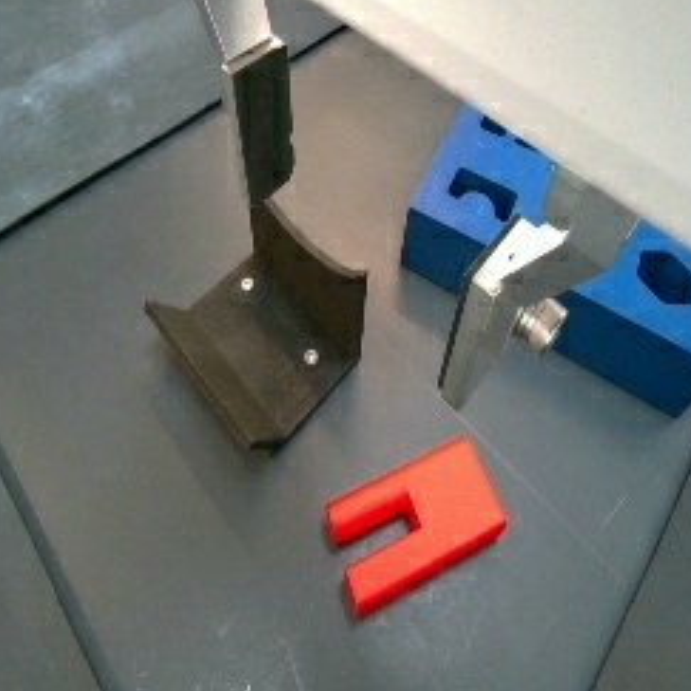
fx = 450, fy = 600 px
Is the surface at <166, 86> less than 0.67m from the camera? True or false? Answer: True
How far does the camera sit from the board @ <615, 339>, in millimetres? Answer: 322mm
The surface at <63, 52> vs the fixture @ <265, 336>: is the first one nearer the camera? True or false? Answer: False
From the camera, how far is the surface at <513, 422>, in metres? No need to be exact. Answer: 0.32m
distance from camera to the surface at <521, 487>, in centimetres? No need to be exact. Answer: 30cm
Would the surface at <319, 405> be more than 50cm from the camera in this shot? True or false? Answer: False
